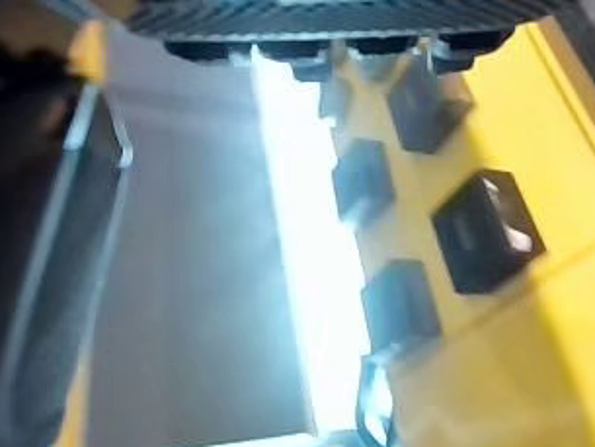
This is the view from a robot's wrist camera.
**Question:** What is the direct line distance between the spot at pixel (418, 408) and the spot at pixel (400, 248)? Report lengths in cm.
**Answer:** Looks like 19.9 cm.

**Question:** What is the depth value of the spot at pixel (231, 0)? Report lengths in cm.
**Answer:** Looks like 7.3 cm.

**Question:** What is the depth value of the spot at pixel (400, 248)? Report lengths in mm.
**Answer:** Roughly 799 mm.

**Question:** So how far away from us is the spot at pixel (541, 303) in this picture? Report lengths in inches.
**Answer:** 24.3 in, roughly.

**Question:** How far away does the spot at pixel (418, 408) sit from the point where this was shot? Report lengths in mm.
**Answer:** Estimated at 764 mm.

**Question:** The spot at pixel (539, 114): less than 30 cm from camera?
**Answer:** Nope.

